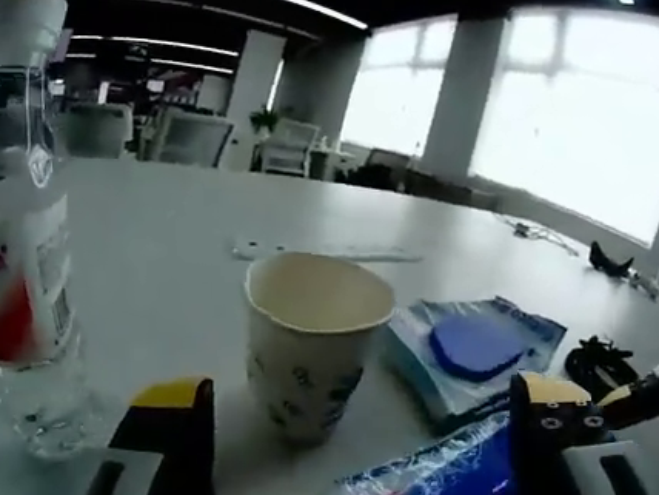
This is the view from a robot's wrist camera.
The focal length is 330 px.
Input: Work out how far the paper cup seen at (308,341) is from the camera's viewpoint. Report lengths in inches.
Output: 4.4 inches
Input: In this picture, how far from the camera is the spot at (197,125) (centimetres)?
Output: 138.9 centimetres
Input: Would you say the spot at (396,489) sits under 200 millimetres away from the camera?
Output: yes
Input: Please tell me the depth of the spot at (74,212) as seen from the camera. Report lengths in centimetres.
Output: 34.2 centimetres
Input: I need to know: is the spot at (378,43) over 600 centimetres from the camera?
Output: no
